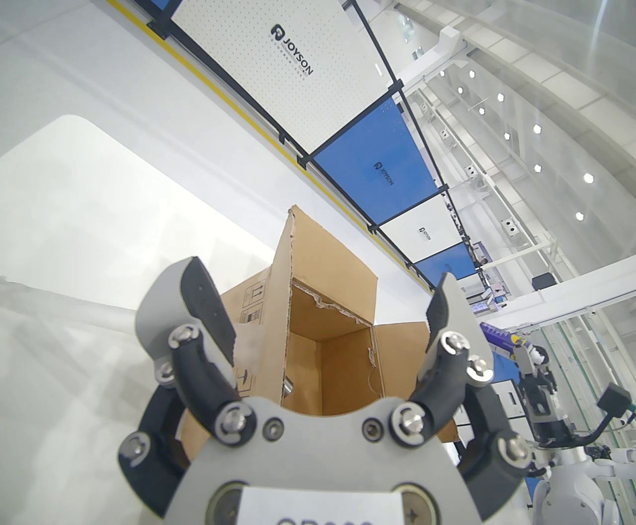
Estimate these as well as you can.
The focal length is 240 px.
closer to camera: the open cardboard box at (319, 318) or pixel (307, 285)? pixel (307, 285)
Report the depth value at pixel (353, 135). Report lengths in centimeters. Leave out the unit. 226.0
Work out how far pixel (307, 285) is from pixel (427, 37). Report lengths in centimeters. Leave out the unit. 976.7
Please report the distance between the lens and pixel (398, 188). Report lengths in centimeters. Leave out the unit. 283.1
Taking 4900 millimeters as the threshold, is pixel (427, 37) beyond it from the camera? yes
